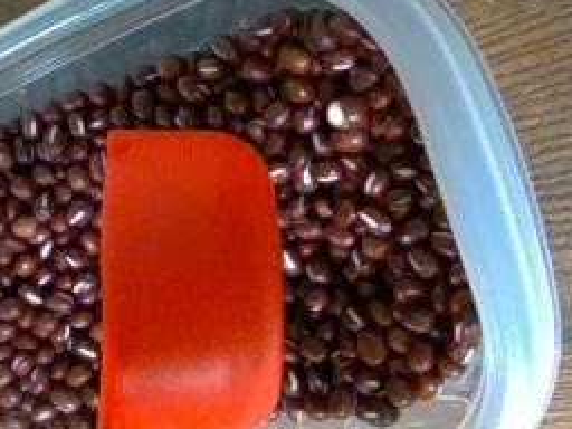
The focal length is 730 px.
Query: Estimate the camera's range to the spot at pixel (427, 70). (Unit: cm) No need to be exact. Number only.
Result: 12
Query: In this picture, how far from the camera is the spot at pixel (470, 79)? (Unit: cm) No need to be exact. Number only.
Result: 12
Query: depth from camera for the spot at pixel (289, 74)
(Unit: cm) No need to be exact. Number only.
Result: 17
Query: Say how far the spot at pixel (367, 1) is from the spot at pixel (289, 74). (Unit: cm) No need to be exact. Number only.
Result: 5
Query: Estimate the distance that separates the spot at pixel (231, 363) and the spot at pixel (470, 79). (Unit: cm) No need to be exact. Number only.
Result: 6
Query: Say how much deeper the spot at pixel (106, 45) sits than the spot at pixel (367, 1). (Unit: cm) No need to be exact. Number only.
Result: 4
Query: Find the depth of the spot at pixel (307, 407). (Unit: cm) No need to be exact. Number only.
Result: 17
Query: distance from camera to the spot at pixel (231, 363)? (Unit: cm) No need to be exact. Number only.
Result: 10
